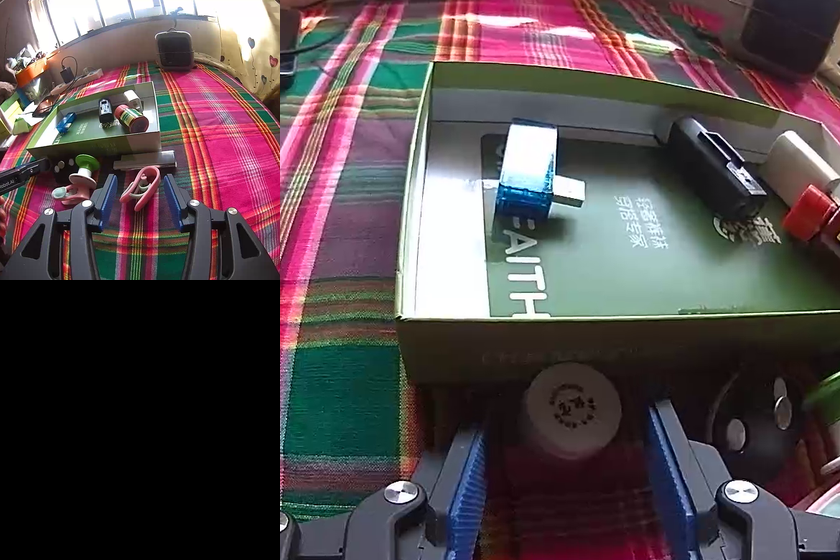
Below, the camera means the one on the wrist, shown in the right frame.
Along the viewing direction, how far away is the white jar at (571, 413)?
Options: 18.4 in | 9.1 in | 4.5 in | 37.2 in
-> 4.5 in
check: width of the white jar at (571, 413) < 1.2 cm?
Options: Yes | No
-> No
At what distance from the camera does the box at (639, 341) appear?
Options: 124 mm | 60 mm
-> 124 mm
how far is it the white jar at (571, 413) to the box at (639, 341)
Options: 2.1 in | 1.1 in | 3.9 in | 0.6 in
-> 1.1 in
